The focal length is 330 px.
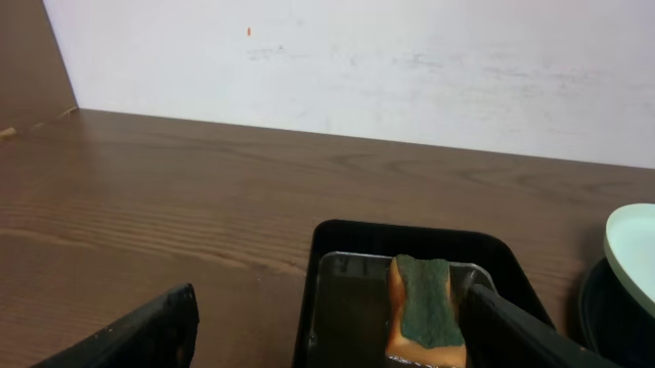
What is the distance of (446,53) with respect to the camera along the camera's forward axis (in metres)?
0.52

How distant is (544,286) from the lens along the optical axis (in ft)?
1.08

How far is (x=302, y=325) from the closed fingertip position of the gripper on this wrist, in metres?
0.17

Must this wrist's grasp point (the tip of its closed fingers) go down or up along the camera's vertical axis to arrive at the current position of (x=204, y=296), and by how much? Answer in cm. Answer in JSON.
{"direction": "down", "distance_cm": 6.5}

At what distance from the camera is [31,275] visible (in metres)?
0.29

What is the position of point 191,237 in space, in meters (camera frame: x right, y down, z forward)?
(-0.148, 0.057, 0.353)

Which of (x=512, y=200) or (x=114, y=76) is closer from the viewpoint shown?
(x=512, y=200)

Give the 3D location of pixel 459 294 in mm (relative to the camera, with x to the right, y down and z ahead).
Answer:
(119, 102, 307)

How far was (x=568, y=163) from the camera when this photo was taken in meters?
0.58

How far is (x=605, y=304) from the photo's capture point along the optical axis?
0.997ft

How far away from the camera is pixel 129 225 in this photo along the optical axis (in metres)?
0.36

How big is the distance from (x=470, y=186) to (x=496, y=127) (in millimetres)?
158

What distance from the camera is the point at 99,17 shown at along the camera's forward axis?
1.805 ft

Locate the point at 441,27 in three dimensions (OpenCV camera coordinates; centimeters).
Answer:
(16.8, -23.9, 50.2)

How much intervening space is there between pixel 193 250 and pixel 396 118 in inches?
15.74

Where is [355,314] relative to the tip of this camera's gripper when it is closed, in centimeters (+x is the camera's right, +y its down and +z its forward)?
(2.2, 7.6, 18.6)

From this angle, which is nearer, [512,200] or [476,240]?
[476,240]

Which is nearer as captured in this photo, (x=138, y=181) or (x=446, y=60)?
(x=138, y=181)

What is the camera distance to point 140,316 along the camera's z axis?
72mm

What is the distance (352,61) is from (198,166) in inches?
11.54

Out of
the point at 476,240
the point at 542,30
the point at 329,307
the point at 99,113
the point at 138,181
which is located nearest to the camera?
the point at 329,307

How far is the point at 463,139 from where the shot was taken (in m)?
0.59

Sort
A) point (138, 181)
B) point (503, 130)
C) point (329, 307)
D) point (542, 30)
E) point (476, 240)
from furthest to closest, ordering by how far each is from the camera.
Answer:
point (503, 130) → point (542, 30) → point (138, 181) → point (476, 240) → point (329, 307)

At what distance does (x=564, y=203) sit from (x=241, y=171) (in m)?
0.46

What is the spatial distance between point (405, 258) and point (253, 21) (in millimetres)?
440

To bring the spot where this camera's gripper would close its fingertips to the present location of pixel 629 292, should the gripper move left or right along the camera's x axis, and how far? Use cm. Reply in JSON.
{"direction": "right", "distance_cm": 27.1}

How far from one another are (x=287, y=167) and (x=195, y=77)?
25.3 centimetres
